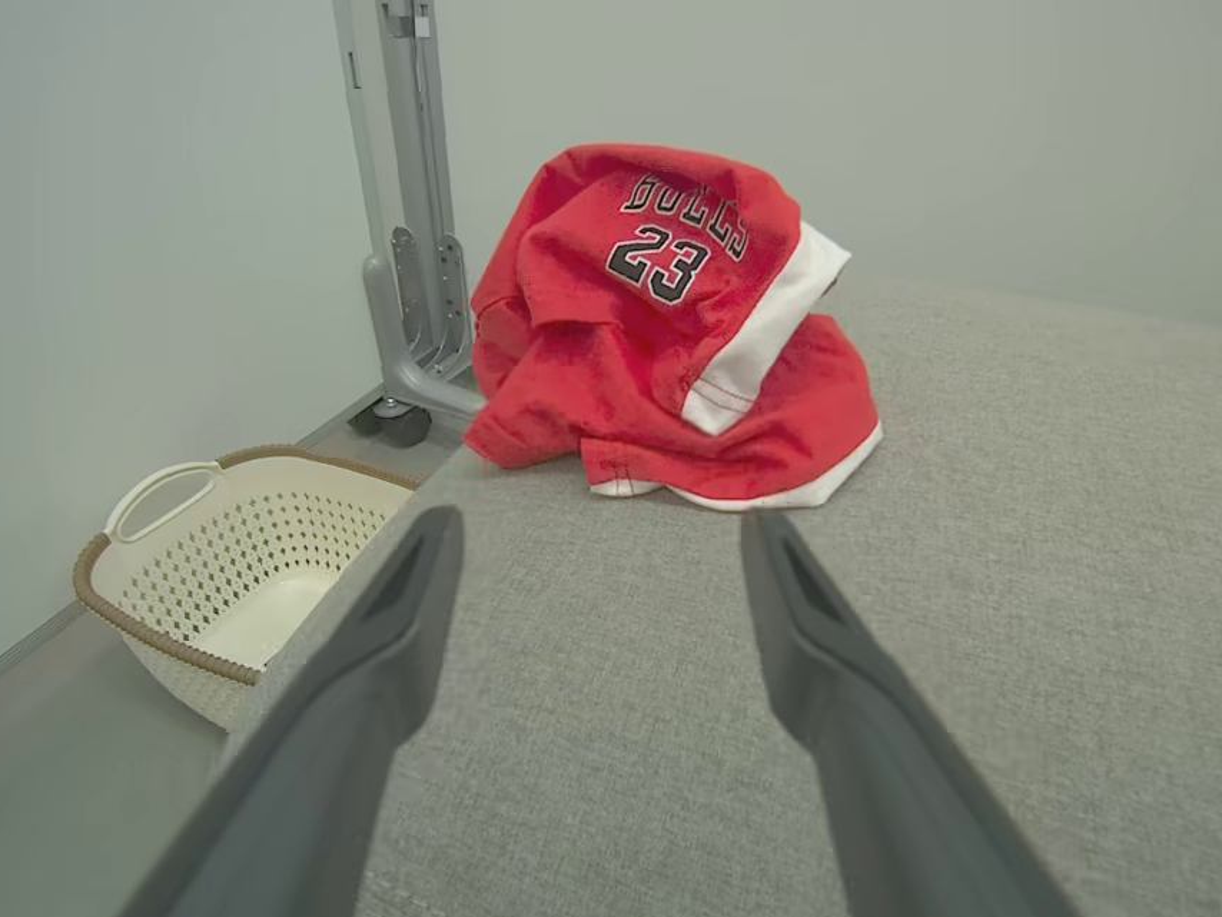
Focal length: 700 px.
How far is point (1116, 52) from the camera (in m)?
0.586
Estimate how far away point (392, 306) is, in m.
0.877
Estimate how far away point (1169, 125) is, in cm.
59.8
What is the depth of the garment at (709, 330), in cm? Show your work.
Physical size ≈ 16.9 cm
Edges: (474, 303), (851, 347)
Size in the image = √((851 − 474)² + (347 − 303)²) = 380 px
Depth = focal length × physical size ÷ size in the image = 700 × 16.9 ÷ 380 = 31.1 cm
